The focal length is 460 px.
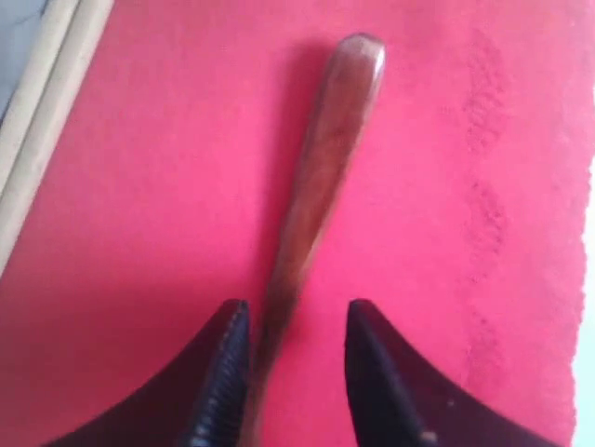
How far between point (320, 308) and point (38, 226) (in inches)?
3.25

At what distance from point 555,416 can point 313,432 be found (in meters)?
0.073

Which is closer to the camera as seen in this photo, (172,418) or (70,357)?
(172,418)

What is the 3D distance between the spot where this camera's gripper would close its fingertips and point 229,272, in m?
0.028

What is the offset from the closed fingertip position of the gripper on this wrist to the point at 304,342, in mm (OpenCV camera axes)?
(1, 7, 15)

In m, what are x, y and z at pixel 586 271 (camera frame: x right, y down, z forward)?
(0.083, 0.019, 0.132)

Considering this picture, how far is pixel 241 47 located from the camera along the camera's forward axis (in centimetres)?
12.2

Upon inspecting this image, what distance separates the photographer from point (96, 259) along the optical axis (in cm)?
13.1

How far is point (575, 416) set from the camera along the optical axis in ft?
0.457

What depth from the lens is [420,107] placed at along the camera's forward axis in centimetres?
12.4

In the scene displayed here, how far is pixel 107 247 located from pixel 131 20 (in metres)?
0.062

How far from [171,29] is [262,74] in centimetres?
2.6

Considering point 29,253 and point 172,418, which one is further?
point 29,253

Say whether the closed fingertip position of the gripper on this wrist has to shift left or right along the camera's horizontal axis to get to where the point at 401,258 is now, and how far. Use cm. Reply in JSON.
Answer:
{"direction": "right", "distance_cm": 2.8}

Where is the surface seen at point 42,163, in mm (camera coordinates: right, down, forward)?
(-69, -11, 125)

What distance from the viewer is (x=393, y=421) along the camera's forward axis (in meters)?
0.074

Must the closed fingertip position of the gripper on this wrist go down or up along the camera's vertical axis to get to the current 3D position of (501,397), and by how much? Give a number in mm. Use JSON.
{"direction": "down", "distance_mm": 23}

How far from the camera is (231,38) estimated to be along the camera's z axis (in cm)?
12.1

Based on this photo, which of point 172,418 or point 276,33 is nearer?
point 172,418

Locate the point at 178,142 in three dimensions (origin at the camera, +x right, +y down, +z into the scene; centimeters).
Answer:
(-3.2, -1.7, 12.5)

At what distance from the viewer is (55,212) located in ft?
0.421

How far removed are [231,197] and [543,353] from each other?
0.332 ft

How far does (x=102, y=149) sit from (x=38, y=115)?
0.059 ft

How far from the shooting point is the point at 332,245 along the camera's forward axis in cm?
13.0

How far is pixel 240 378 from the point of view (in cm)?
10.3
